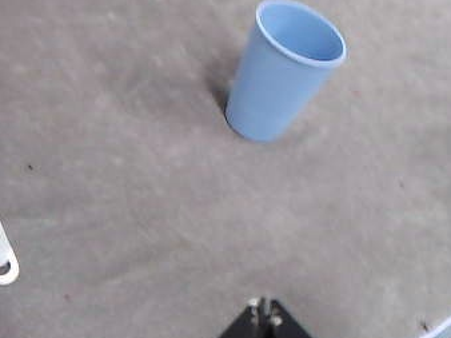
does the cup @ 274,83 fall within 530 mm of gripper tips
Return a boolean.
True
